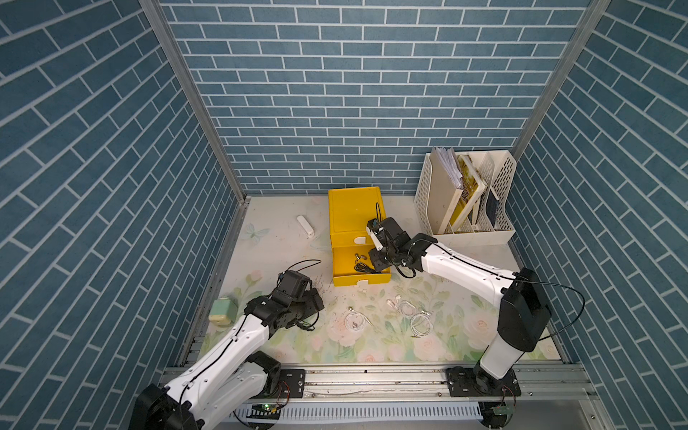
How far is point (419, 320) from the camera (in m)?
0.86
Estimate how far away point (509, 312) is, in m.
0.45
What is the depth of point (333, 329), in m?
0.85
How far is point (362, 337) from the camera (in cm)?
83.7
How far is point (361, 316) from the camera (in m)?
0.87
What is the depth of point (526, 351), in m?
0.47
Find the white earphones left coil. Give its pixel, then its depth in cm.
(354, 320), 86.9 cm
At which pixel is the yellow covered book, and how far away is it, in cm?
(473, 187), 91.7 cm
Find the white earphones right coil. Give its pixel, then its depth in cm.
(421, 324), 85.6 cm
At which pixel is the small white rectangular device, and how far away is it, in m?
(307, 227), 1.084 m
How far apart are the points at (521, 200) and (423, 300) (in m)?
0.58
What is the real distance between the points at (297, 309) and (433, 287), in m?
0.50
